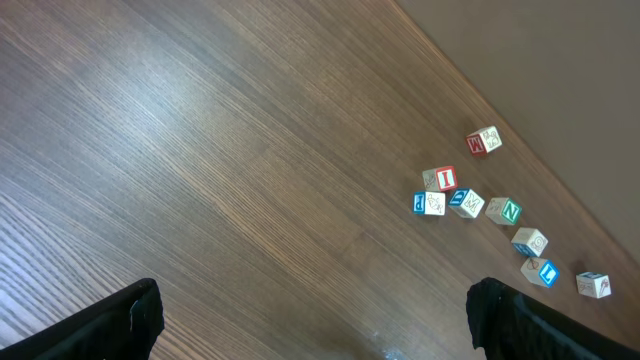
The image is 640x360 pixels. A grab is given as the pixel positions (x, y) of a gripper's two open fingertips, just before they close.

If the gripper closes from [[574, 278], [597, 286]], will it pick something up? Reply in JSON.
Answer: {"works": true}

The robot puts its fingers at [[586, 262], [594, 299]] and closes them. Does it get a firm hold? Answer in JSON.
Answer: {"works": true}

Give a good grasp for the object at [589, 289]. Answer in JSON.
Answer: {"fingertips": [[584, 267], [588, 298]]}

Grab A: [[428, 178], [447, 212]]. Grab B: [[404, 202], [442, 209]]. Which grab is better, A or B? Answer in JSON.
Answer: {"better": "B", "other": "slips"}

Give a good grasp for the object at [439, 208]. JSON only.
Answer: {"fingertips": [[408, 177], [437, 230]]}

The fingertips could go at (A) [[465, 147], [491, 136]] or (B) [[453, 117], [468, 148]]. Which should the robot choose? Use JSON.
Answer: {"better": "A", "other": "finger_hits_object"}

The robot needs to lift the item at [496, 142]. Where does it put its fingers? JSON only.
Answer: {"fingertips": [[469, 126], [483, 158]]}

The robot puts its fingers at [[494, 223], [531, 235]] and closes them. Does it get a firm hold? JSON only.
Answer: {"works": false, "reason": "finger_hits_object"}

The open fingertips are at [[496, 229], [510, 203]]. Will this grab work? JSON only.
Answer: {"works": true}

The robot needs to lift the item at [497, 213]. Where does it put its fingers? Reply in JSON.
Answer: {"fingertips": [[496, 191], [498, 230]]}

